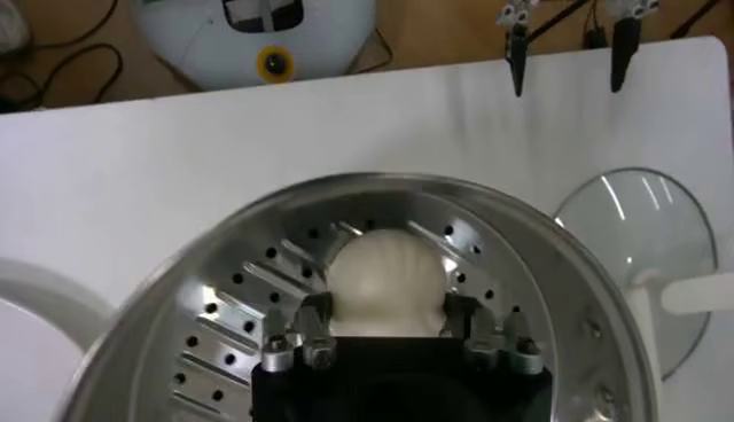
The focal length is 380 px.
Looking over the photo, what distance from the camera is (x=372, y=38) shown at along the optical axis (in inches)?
43.87

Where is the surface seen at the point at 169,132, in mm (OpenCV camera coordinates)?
(-185, -76, 345)

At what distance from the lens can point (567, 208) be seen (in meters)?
0.446

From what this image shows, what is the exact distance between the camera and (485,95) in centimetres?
41.5

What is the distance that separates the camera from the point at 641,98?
0.462 m

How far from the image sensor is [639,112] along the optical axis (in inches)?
18.24

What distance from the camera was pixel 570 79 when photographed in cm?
43.9

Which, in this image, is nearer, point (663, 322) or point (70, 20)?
point (663, 322)

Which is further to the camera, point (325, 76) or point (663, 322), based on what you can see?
point (325, 76)

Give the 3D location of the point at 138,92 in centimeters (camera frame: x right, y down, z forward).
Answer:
(-60.7, -32.0, 98.3)

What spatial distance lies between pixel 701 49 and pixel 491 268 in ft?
1.560

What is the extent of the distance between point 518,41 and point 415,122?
0.123 meters

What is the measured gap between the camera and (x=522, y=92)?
0.425 meters

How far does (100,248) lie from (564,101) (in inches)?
19.86

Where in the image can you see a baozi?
(384, 281)

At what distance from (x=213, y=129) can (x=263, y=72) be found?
0.536 metres

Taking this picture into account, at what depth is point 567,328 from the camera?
23.1 centimetres

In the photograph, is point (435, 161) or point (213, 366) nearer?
point (213, 366)
